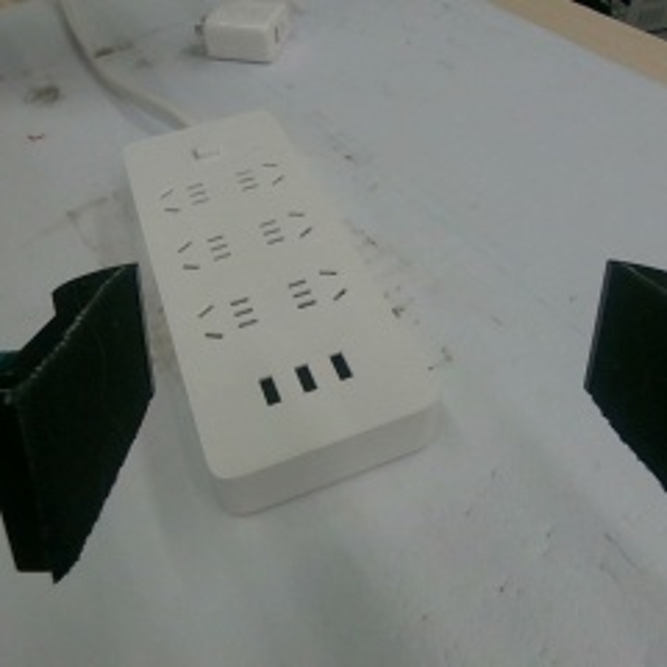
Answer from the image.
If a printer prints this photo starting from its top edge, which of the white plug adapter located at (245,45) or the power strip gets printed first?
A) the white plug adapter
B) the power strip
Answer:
A) the white plug adapter
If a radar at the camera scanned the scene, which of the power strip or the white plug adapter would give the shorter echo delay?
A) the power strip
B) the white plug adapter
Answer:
A) the power strip
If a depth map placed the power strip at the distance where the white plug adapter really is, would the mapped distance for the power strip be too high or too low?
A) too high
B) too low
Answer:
A) too high
